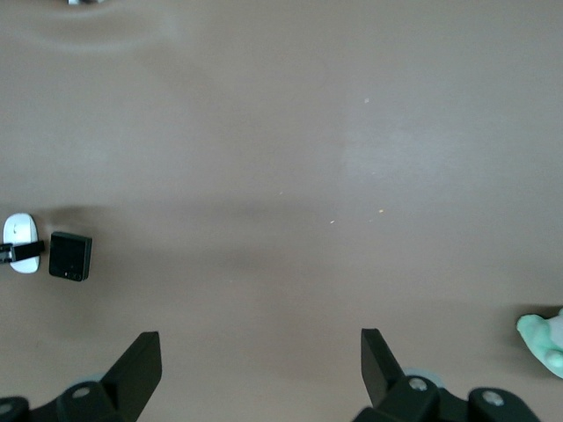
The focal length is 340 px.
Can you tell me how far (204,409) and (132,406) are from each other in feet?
1.988

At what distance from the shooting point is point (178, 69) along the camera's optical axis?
0.571m

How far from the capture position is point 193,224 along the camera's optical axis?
599 millimetres

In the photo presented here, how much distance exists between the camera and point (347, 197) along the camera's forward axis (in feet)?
1.835

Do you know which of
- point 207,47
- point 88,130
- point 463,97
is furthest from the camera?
point 88,130

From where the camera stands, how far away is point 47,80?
1.983ft

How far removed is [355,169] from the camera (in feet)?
1.811

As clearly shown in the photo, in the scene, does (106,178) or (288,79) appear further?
(106,178)

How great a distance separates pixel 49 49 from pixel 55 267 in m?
0.394

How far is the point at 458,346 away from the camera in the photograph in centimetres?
56.1

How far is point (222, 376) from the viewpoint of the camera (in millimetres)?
625

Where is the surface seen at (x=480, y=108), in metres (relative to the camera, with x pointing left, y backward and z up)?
(-0.302, -0.516, 0.159)

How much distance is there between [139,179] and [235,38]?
0.292 metres

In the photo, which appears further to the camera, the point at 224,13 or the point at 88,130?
the point at 88,130

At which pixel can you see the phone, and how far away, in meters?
[69, 255], 0.623 meters

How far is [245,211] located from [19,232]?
428 millimetres

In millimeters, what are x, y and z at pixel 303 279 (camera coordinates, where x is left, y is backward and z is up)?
(-33, -584, -114)

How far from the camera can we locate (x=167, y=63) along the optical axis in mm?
572
